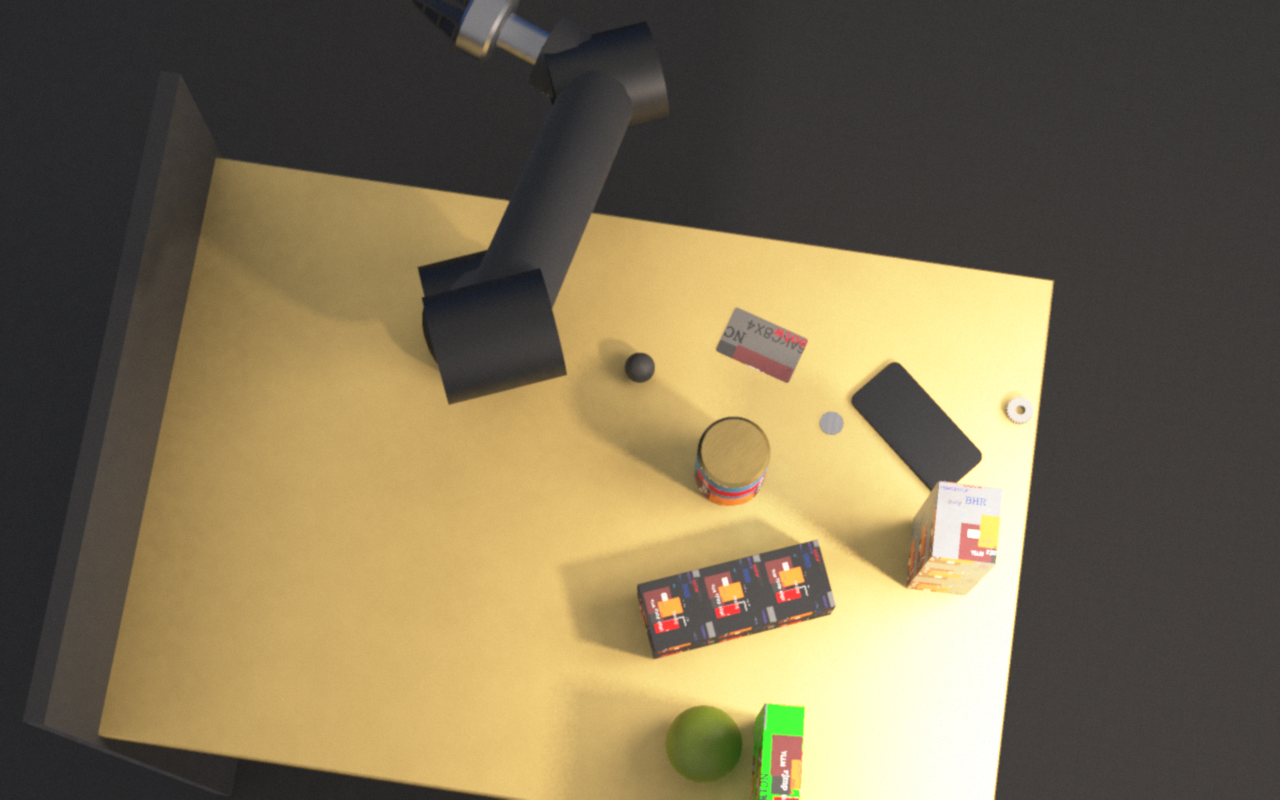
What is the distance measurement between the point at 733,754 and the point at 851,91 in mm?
1397

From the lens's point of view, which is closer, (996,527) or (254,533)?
(996,527)

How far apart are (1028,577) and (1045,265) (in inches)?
18.13

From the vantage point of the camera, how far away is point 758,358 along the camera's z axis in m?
2.464

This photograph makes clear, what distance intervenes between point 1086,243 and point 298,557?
1.449 meters

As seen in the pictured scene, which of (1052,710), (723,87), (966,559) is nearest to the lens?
(966,559)

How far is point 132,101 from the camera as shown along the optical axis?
11.202ft

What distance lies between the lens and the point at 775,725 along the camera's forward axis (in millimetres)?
2218

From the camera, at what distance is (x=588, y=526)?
95.36 inches

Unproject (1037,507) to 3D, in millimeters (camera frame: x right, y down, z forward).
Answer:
(565, 153, 3285)

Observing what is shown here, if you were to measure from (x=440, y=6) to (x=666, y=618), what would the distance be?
688 millimetres

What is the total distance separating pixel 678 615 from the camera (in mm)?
2334

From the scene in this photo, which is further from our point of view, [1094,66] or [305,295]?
[1094,66]

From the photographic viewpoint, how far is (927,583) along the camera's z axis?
236.1cm

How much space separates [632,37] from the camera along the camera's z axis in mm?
2397

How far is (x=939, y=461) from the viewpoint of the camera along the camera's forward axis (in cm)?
243.3

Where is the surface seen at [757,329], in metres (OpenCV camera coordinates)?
(0.126, -0.075, 2.472)
